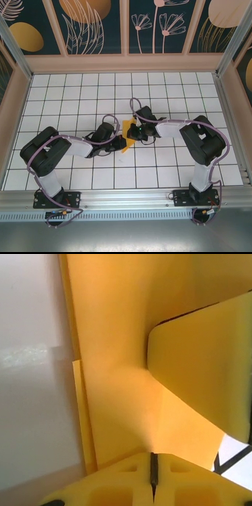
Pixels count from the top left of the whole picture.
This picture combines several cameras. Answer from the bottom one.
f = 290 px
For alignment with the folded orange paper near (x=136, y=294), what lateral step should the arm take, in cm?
0.6 centimetres to the left.

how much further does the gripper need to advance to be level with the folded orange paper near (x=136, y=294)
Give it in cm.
2.2 centimetres.

